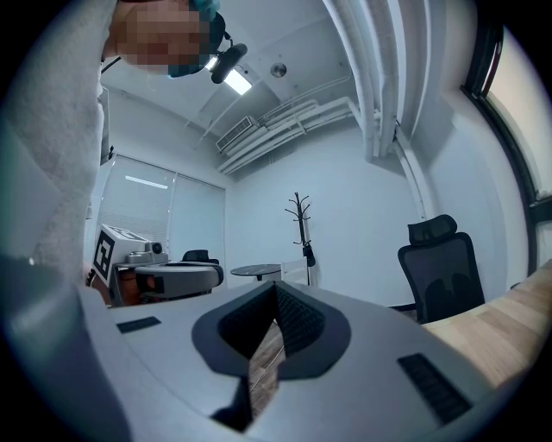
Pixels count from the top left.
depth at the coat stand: 5.8 feet
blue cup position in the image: blue cup not found
